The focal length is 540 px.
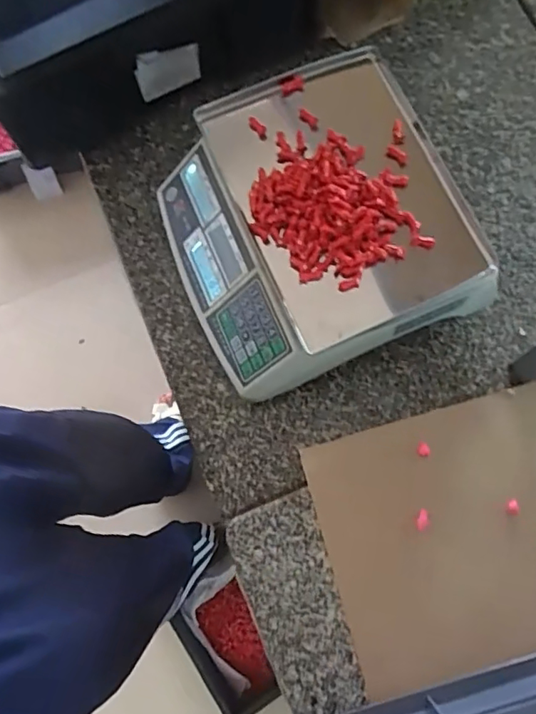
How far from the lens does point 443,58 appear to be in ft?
2.487

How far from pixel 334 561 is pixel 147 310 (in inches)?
14.11

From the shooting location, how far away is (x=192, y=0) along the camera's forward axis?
690 mm

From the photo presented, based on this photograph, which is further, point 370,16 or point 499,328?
point 370,16

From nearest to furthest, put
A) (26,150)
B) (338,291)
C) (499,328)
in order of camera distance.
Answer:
(338,291), (499,328), (26,150)

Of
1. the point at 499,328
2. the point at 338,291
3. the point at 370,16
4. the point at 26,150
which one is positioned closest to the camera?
the point at 338,291

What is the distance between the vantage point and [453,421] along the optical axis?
21.88 inches

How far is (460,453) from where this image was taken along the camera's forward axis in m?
0.542

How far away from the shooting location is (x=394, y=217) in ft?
1.753

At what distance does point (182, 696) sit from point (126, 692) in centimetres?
13.2

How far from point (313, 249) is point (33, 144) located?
1.281ft

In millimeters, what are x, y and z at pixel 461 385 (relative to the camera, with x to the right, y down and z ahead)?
(220, 37, 599)

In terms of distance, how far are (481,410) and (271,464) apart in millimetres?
231

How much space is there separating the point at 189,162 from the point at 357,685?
0.575 metres

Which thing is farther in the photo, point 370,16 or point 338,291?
point 370,16

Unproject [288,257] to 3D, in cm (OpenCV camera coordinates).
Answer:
(2.3, -9.0, 53.8)

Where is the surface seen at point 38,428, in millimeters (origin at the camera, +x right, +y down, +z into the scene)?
(-271, 93, 663)

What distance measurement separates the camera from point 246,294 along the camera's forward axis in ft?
1.875

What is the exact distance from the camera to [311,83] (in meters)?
0.606

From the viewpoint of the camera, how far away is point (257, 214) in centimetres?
54.6

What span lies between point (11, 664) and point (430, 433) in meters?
0.421

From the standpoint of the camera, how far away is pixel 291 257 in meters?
0.535

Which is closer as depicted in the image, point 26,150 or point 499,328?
point 499,328
